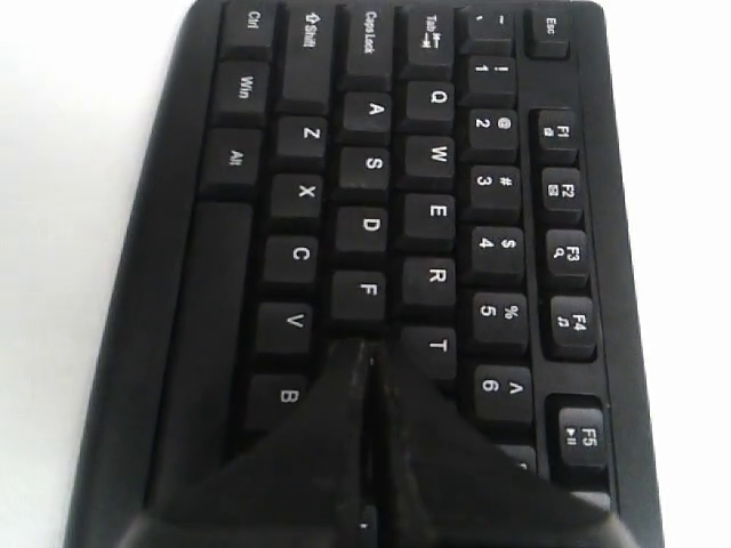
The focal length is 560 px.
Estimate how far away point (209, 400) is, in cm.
14.2
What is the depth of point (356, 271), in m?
0.153
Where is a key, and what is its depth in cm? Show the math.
Pixel: (230, 176)
Edges: (204, 161), (258, 166)
Span in the image = sqrt((258 - 204)**2 + (166 - 161)**2) = 54 px
Physical span ~ 1.6 cm
Distance = focal length * physical span / span in the image = 560 * 1.6 / 54 = 16.6 cm
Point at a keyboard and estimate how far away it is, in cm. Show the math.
Pixel: (374, 170)
Edges: (118, 274), (632, 274)
Span in the image = 632 - 118 = 514 px
Physical span ~ 14.3 cm
Distance = focal length * physical span / span in the image = 560 * 14.3 / 514 = 15.6 cm
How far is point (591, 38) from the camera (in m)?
0.181
